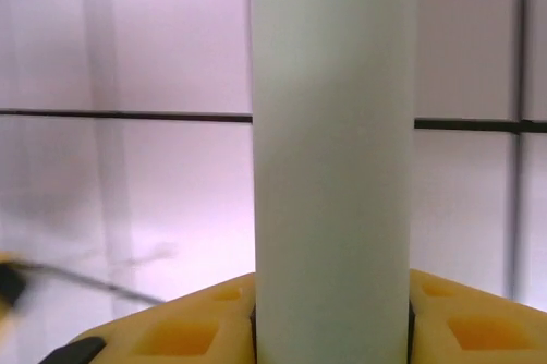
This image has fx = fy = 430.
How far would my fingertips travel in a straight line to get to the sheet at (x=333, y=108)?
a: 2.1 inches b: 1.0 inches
a: 2.1 inches
